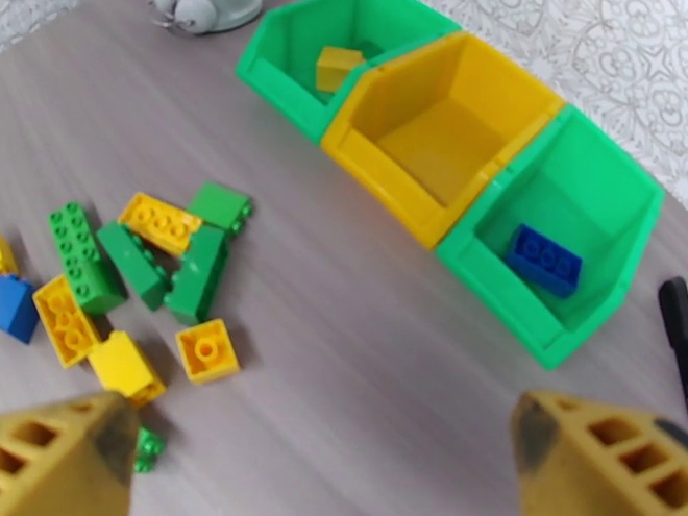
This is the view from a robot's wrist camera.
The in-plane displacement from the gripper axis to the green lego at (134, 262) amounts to 13.5 centimetres to the left and 7.3 centimetres down.
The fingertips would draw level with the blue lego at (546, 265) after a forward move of 19.2 centimetres.
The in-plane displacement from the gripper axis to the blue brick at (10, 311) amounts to 23.1 centimetres to the left and 9.0 centimetres down.
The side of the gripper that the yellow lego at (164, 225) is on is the left.
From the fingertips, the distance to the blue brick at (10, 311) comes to 27.6 centimetres.
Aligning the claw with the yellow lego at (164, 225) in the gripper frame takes 12.8 centimetres to the left and 7.1 centimetres down.
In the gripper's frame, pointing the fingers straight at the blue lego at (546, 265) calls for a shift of 16.4 centimetres to the right and 9.3 centimetres down.
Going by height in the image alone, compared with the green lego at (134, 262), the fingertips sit lower.
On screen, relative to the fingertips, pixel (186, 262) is higher.
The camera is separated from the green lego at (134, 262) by 27.3 centimetres.
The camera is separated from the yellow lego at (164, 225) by 31.3 centimetres.
